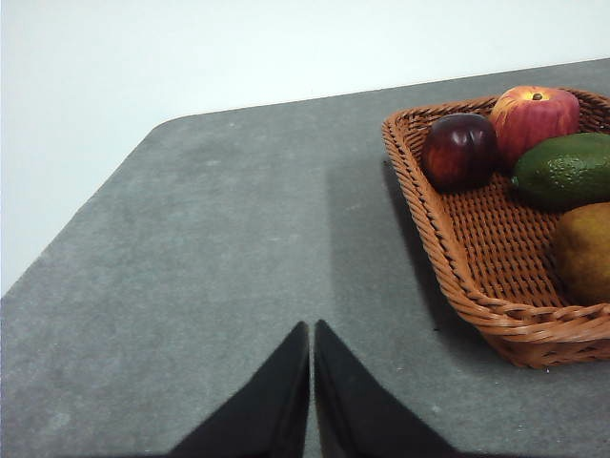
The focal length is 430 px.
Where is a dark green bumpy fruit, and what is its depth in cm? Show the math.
Pixel: (564, 170)
Endpoints: (560, 136), (560, 211)
Span in pixels = 211 − 136 = 75 px
Real span ≈ 5.5 cm
Distance = focal length × real span / span in pixels = 430 × 5.5 / 75 = 31.5 cm
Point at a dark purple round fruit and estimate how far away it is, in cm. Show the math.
Pixel: (458, 151)
Endpoints: (452, 114), (465, 189)
Span in pixels = √((465 − 452)² + (189 − 114)²) = 76 px
Real span ≈ 6.3 cm
Distance = focal length × real span / span in pixels = 430 × 6.3 / 76 = 35.6 cm
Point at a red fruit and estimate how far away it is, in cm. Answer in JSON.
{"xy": [534, 116], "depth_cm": 34.5}
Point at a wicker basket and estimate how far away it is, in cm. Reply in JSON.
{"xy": [457, 259], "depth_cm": 22.8}
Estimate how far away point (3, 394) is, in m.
0.269
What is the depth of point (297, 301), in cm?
30.5
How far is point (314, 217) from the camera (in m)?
0.398
